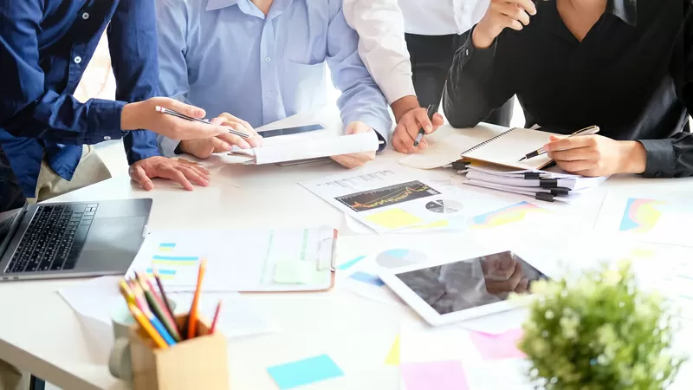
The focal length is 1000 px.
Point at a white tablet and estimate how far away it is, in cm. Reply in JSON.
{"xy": [463, 285], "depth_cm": 136.0}
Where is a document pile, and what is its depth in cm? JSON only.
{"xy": [532, 181], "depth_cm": 166.6}
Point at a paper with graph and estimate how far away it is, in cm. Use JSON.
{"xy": [240, 259], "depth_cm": 143.8}
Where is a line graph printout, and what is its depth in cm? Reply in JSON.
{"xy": [386, 199], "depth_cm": 165.7}
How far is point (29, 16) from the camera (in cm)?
166.8
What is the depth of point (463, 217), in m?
1.576
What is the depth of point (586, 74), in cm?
199.0
